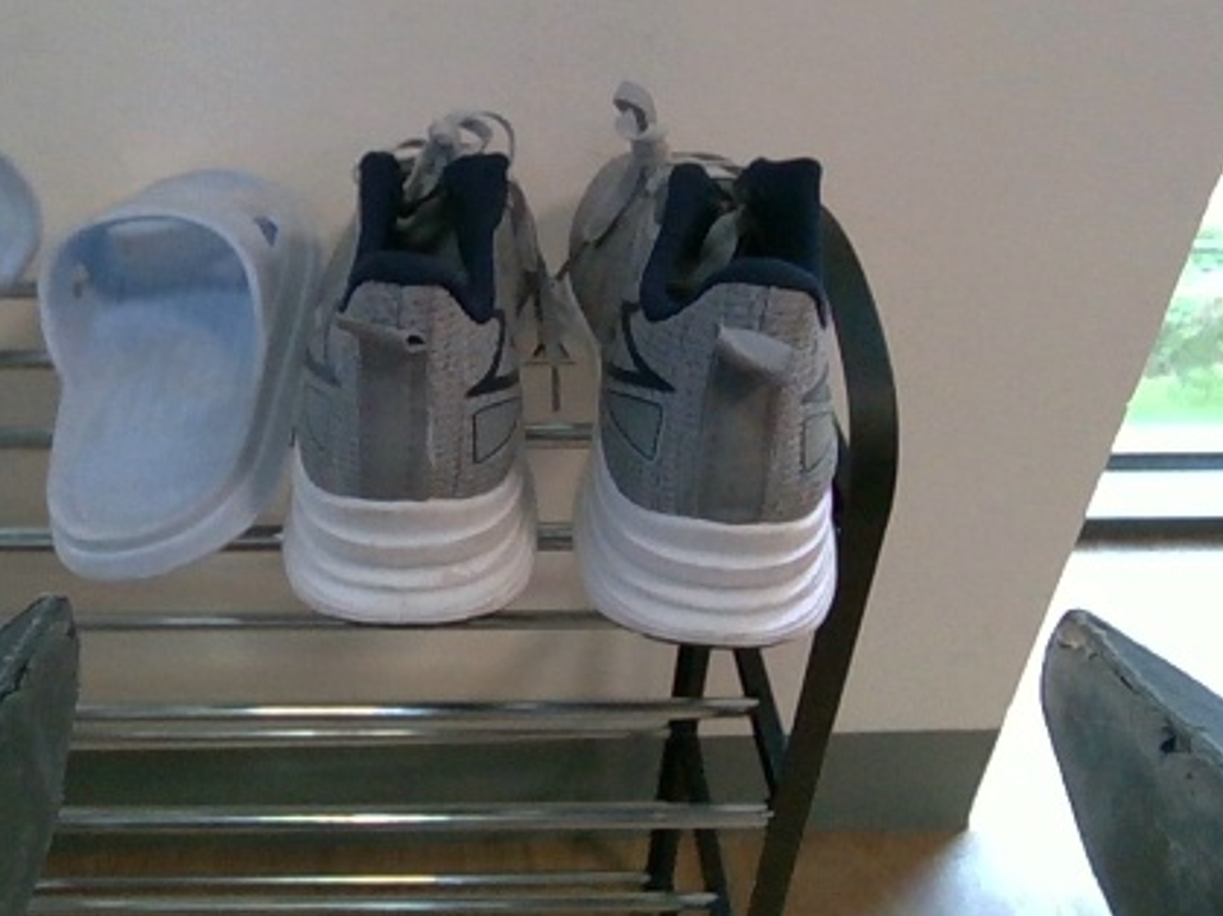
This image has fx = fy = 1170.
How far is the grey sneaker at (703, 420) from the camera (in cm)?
34.8
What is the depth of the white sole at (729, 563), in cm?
35.1
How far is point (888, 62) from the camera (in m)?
0.525
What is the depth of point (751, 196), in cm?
34.7
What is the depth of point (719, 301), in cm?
30.1
